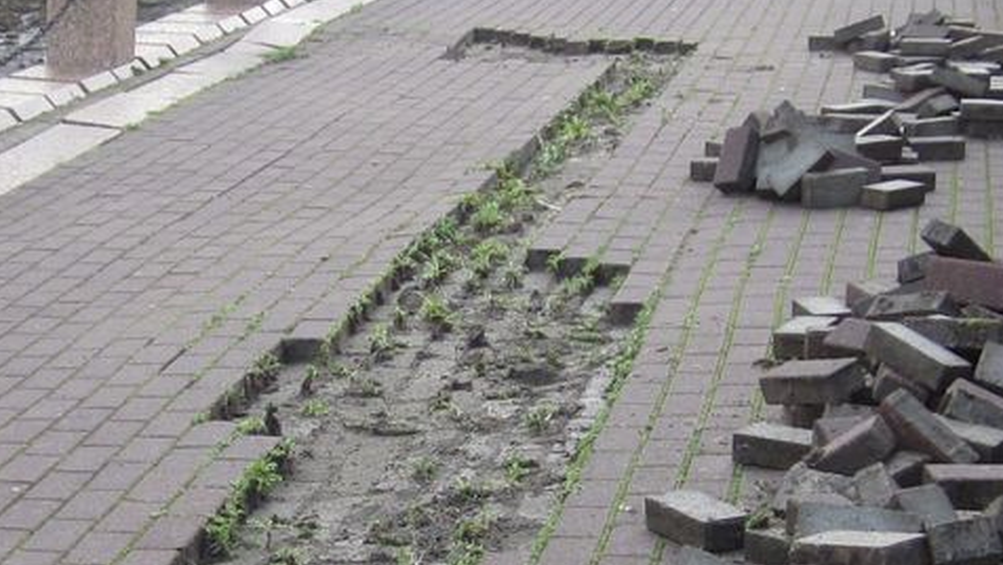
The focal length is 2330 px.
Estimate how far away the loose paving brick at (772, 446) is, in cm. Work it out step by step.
Endpoints: (730, 443), (812, 450)
Real size ≈ 22.5 cm
Size in pixels = √((812 − 730)² + (450 − 443)²) = 82 px
Distance from the camera = focal length × real size ÷ size in pixels = 2330 × 22.5 ÷ 82 = 639.3 cm
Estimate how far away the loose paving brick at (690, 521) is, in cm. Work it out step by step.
Endpoints: (643, 510), (746, 529)
Real size ≈ 25.2 cm
Size in pixels = √((746 − 643)² + (529 − 510)²) = 105 px
Distance from the camera = focal length × real size ÷ size in pixels = 2330 × 25.2 ÷ 105 = 559.2 cm
